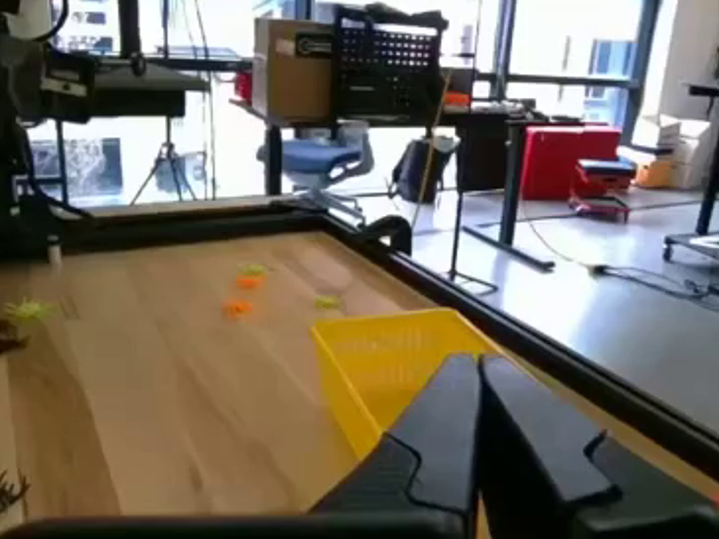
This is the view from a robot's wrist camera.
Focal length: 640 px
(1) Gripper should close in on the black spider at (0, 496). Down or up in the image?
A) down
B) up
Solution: A) down
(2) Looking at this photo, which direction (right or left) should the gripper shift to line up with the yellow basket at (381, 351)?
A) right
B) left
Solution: B) left
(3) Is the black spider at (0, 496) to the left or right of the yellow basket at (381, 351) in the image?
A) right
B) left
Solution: B) left
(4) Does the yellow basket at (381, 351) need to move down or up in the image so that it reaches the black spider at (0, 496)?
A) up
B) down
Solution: B) down
